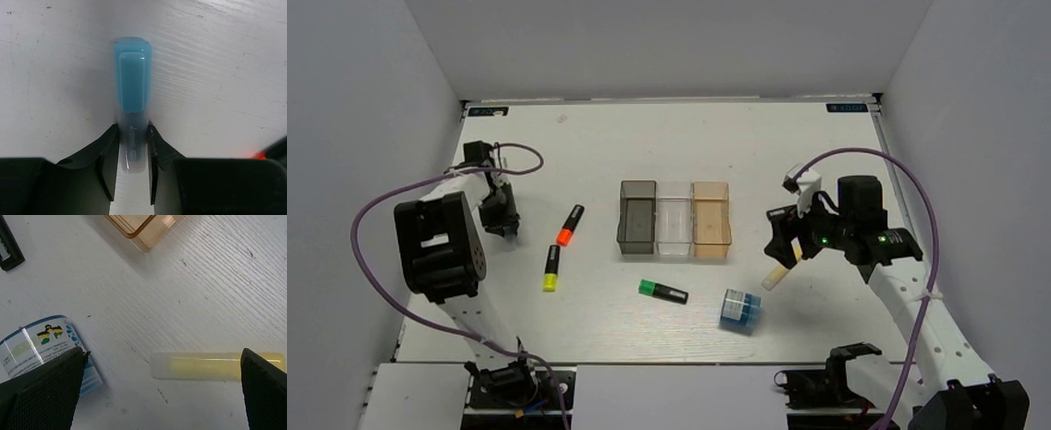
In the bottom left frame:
<question>Do I correct left or right to get aligned with the pale yellow stick seen at (218, 365)?</question>
<answer>Right.</answer>
<question>In gripper-forward terms, how far away is the white container seen at (40, 350) from the tips? A rough figure will do.</question>
<answer>2 in.</answer>
<question>Find the left/right offset of the white container seen at (40, 350) relative to the tips of the gripper. A rough figure will do.</question>
<answer>4 in left.</answer>
